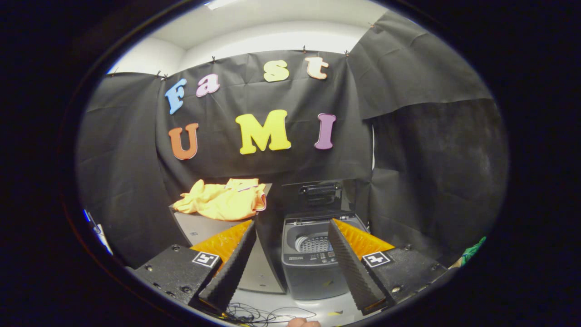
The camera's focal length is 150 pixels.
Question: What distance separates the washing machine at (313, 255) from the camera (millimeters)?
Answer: 451 mm

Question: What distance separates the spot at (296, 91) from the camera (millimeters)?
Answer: 903 mm

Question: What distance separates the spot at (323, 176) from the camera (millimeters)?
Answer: 1090 mm

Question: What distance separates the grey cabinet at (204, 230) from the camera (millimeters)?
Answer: 399 mm

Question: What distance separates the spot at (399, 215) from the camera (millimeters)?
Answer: 714 mm

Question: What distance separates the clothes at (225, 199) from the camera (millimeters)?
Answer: 490 mm

